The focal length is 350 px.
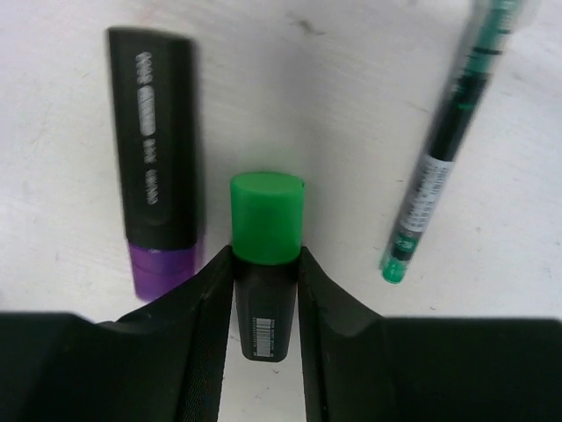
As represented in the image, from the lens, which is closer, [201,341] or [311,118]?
[201,341]

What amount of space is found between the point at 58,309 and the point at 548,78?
0.230m

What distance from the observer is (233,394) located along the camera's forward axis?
0.223 meters

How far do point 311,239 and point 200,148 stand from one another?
0.190 feet

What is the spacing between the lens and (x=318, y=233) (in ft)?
0.468

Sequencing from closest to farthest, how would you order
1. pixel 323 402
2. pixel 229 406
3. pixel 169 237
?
pixel 323 402, pixel 169 237, pixel 229 406

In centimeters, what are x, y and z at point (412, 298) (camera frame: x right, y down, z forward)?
(6.3, 3.9, 16.4)

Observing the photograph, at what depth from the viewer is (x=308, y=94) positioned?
0.362 feet

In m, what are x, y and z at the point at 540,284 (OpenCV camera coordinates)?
(0.119, 0.031, 0.156)

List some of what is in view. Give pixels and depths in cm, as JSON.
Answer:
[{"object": "purple-capped highlighter", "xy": [154, 206], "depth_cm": 12.0}, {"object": "green-capped highlighter", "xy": [266, 255], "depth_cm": 12.9}, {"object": "green pen", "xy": [443, 146], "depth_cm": 11.1}]

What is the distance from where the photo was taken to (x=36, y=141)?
0.401ft

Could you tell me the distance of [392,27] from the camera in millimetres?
98

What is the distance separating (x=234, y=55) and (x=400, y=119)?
0.057 meters

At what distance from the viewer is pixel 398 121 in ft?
0.375

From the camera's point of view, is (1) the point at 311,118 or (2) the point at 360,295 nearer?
(1) the point at 311,118

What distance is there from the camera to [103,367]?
0.044 meters

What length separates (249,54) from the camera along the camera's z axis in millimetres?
104

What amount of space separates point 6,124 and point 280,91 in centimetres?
9.6
